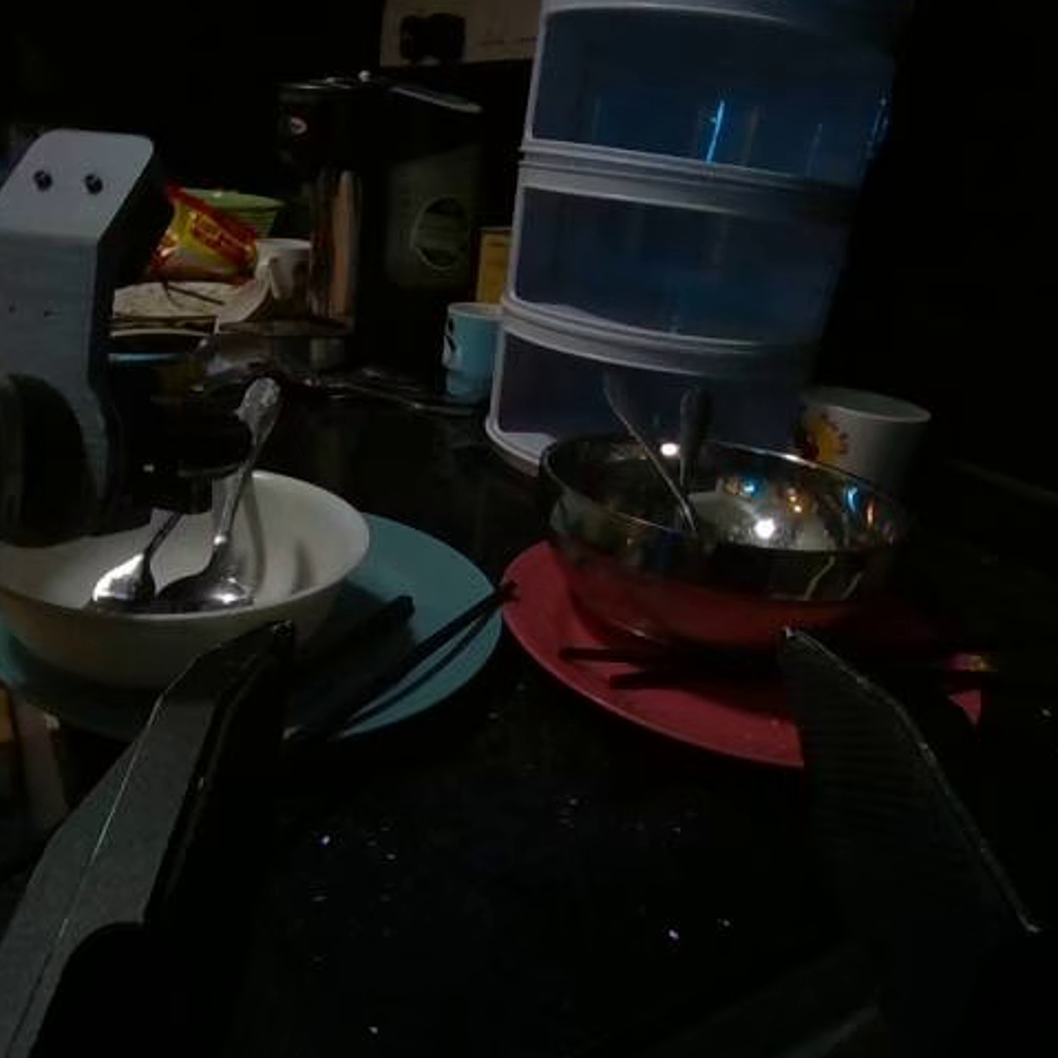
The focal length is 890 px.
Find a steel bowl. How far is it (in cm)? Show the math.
Position in the image: (681, 590)
Opposite edges: (548, 527), (890, 561)
Size in the image = sqrt((890 - 548)^2 + (561 - 527)^2) = 344 px
True size ≈ 14.0 cm
Distance from the camera = focal length * true size / size in the image = 890 * 14.0 / 344 = 36.2 cm
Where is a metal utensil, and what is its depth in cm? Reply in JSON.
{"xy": [210, 590], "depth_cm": 36.2}
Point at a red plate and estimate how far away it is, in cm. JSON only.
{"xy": [729, 716], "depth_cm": 36.2}
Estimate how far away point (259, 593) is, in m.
0.38
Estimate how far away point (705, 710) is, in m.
0.36
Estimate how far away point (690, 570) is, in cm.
35.0
